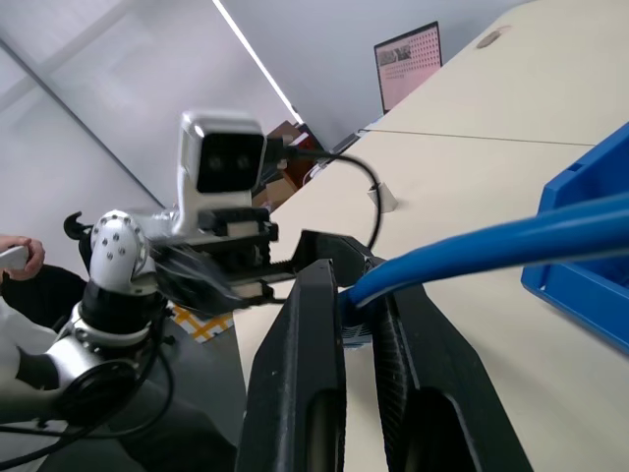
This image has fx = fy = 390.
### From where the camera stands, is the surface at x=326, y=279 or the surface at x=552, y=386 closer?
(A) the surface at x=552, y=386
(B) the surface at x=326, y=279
B

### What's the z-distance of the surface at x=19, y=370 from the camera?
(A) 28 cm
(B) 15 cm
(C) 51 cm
A

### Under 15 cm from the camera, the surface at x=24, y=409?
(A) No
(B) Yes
A

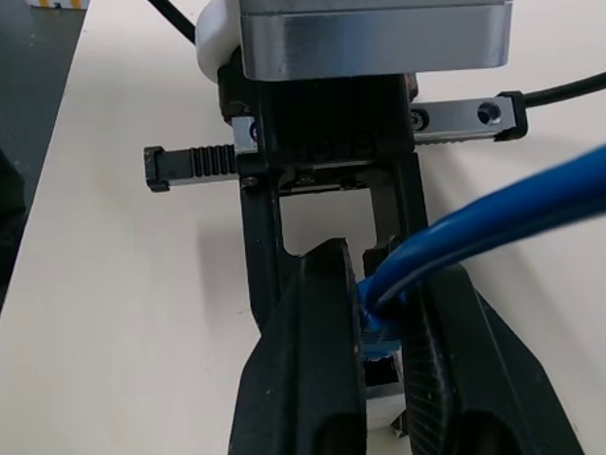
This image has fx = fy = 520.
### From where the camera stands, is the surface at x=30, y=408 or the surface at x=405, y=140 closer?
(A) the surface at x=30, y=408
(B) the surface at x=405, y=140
B

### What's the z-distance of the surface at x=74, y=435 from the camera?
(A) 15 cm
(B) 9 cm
A

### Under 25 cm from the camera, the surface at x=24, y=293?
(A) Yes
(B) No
A

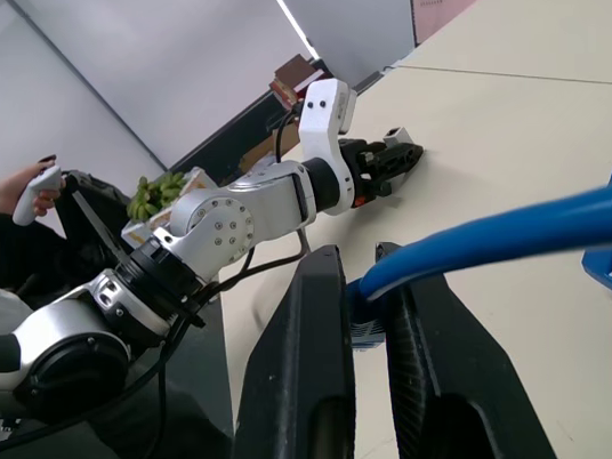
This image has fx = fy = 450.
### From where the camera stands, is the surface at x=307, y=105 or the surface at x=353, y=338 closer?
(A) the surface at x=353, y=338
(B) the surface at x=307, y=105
A

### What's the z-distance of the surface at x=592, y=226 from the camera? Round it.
4 cm

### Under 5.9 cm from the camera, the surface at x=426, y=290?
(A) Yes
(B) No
B

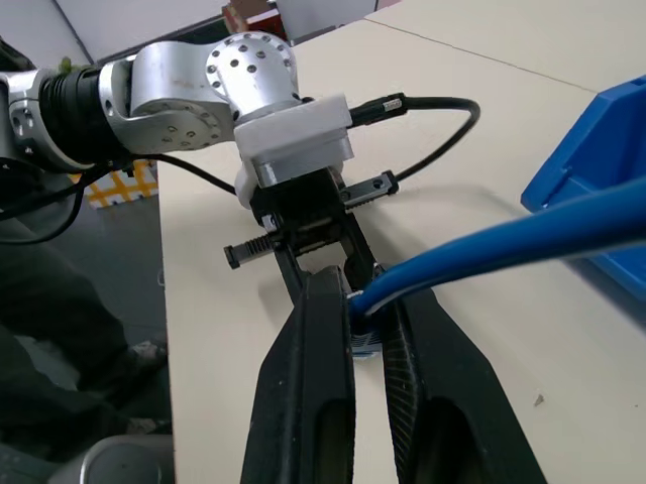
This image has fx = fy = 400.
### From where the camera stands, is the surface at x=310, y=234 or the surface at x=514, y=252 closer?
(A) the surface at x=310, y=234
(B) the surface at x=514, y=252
B

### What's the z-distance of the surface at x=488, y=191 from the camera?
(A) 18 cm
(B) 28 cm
B

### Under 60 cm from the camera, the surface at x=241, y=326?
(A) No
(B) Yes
B

